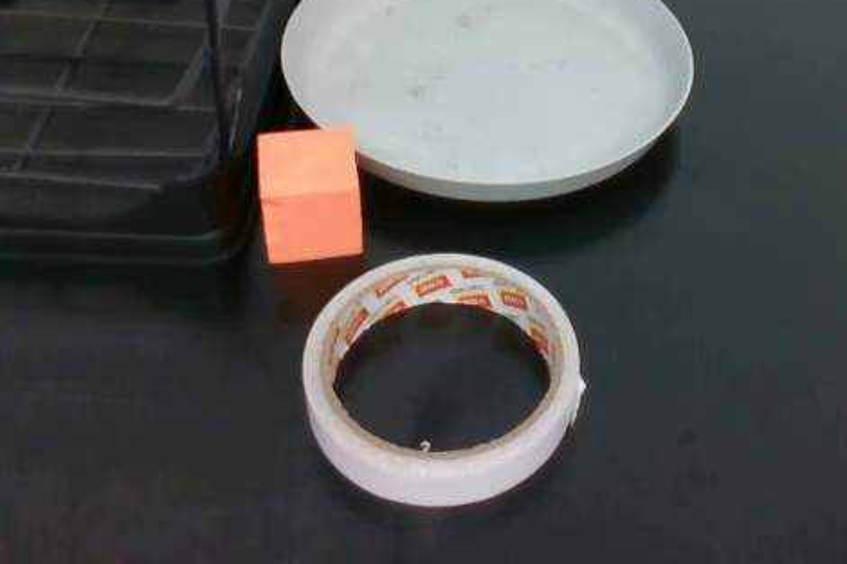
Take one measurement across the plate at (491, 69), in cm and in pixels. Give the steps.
True size: about 19.9 cm
Edge pixels: (283, 71), (692, 71)
Size in pixels = 692 - 283 = 409 px
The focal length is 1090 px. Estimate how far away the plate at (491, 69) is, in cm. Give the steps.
Depth = focal length * true size / size in pixels = 1090 * 19.9 / 409 = 53.0 cm
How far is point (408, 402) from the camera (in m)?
0.404
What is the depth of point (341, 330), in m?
0.410
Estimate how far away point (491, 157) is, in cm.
51.0
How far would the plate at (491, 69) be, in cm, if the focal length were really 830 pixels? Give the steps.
Depth = focal length * true size / size in pixels = 830 * 19.9 / 409 = 40.4 cm
